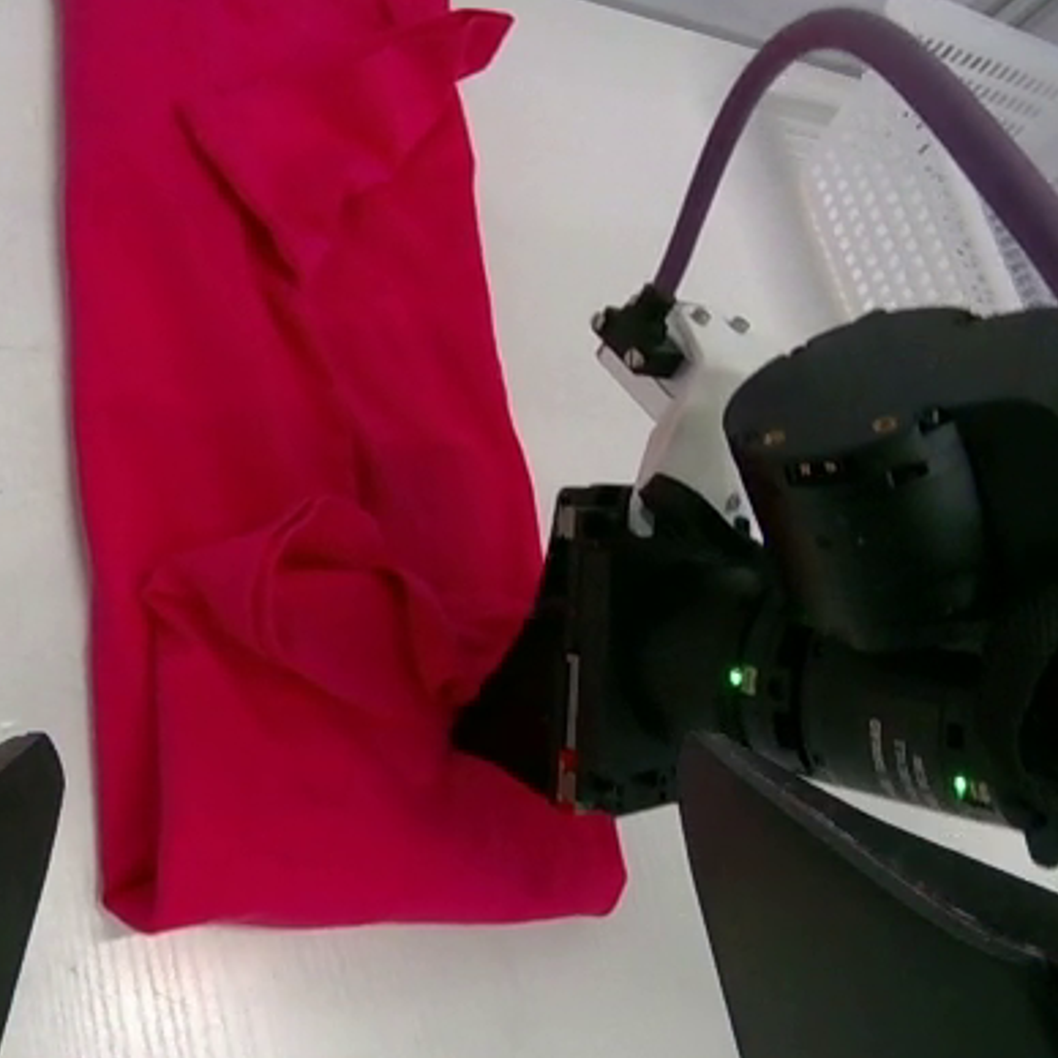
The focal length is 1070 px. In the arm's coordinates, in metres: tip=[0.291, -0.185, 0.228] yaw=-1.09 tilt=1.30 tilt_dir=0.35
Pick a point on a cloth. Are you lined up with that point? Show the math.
Cloth: pixel (306, 497)
Going straight down, the gripper lands at: (69, 927)
Error right in the image ≈ 0.069 m
Error up in the image ≈ 0.160 m
Image right, in the arm's axes = (cos(yaw), sin(yaw)) = (cos(-1.09), sin(-1.09)) = (0.462, -0.887)
Image up, in the arm's axes = (-sin(yaw), cos(yaw)) = (0.887, 0.462)
Move = error right × image right + error up × image up = 0.069 × (0.462, -0.887) + 0.160 × (0.887, 0.462) = (0.174, 0.013) m
New position = tip + move = (0.291, -0.185) + (0.174, 0.013) = (0.465, -0.172) m
Length of the move = √(0.174² + 0.013²) = 0.174 m
Lined up (within 0.02 m)? 0.174 ≥ 0.02, so no
